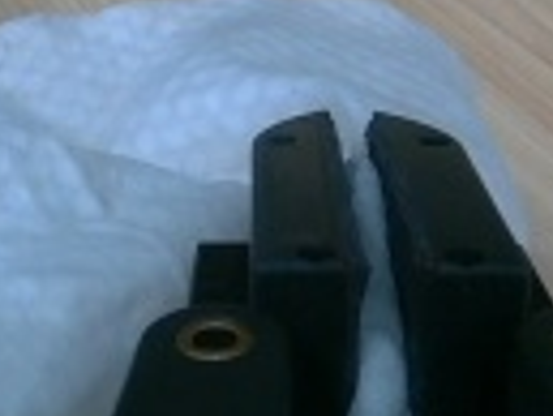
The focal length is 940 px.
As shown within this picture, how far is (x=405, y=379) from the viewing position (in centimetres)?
8.4

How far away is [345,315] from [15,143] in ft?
0.14

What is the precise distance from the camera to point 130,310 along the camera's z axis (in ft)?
0.32

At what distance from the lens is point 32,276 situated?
0.312 ft

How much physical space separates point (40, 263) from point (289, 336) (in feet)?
0.10

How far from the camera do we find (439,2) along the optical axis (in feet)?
0.74

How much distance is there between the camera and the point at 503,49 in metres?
0.22

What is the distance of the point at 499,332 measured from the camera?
7.6cm

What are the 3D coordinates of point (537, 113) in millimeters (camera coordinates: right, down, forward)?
(59, -22, 212)

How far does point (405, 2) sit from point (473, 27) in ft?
0.06

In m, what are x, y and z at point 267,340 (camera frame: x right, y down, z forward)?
(-0.001, 0.010, 0.071)

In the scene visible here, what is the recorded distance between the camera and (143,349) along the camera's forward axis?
0.07 m

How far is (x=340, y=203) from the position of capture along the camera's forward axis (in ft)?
0.28

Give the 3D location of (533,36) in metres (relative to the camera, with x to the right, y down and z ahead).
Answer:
(0.062, -0.041, 0.223)

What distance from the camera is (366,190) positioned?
0.10 m
